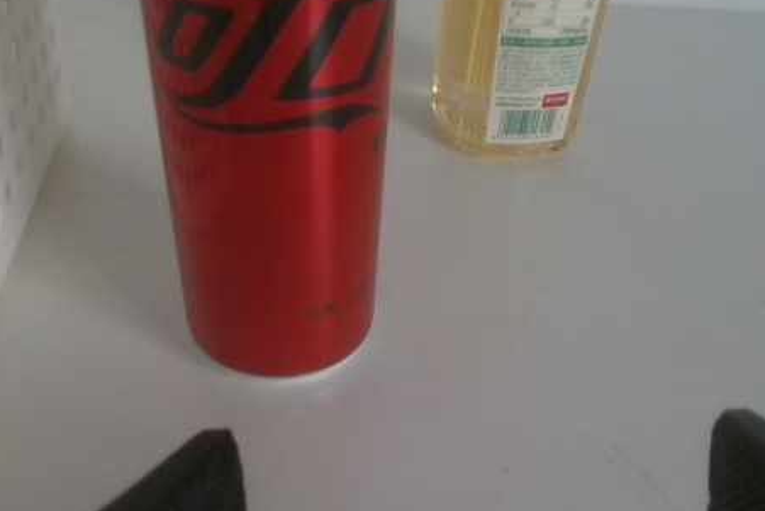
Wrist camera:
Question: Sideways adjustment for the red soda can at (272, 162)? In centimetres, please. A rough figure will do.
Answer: It comes to 5 centimetres to the left.

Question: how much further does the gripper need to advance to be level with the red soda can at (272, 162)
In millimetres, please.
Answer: About 75 millimetres.

